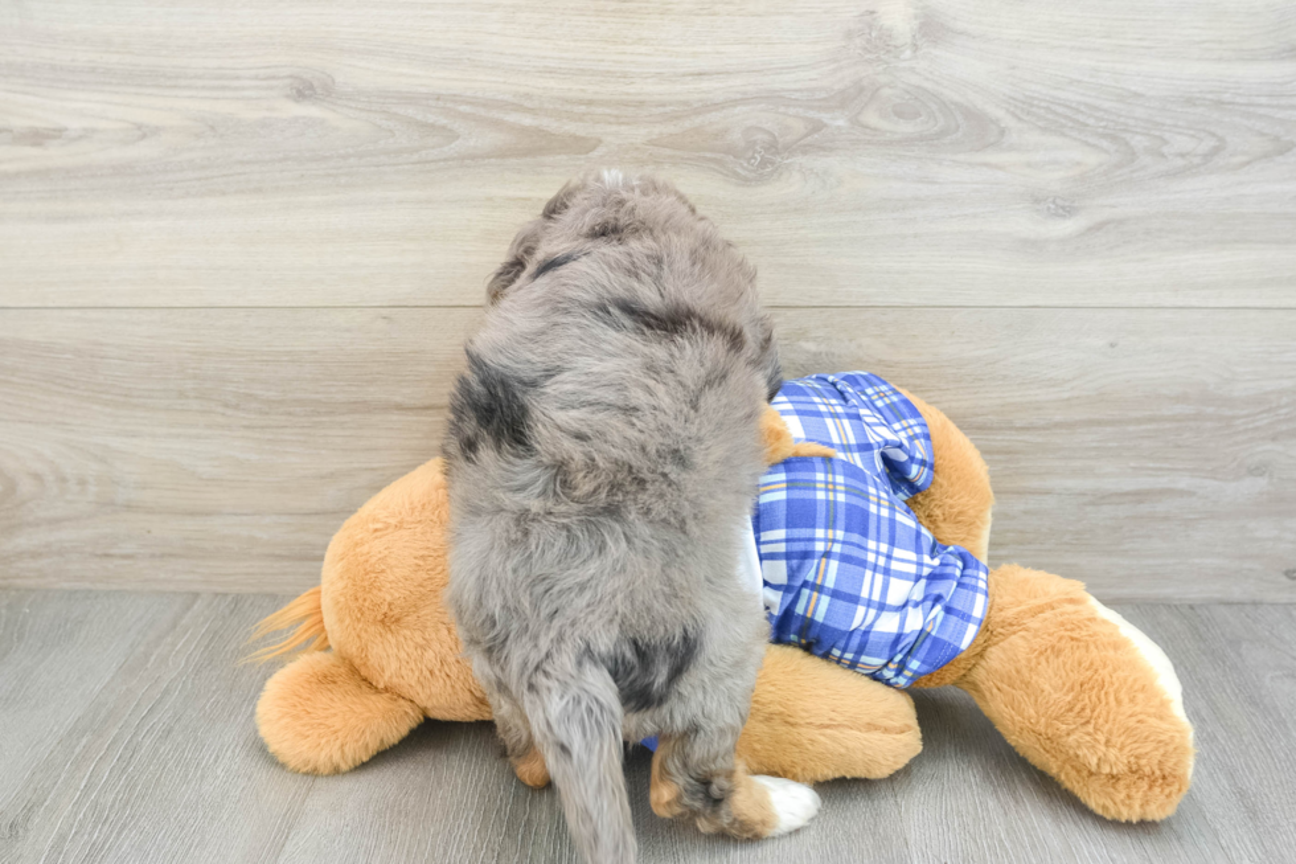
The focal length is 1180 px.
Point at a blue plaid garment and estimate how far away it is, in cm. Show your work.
Location: (862, 536)
Edges: (817, 375), (899, 684)
Size in pixels = √((899 - 817)² + (684 - 375)²) = 320 px
Real size ≈ 14.4 cm
Depth = focal length · real size / size in pixels = 1180 · 14.4 / 320 = 53.1 cm
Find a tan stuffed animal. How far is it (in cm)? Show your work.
Location: (798, 697)
Edges: (262, 631), (1174, 684)
Size in pixels = √((1174 - 262)² + (684 - 631)²) = 914 px
Real size ≈ 42.3 cm
Depth = focal length · real size / size in pixels = 1180 · 42.3 / 914 = 54.6 cm
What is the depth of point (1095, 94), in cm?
58.7
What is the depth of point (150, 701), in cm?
62.3
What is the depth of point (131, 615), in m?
0.696
